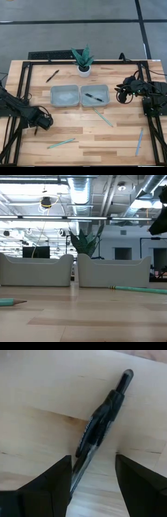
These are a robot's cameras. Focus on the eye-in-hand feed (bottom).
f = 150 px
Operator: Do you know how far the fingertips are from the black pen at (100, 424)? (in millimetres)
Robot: About 29 millimetres straight-line.
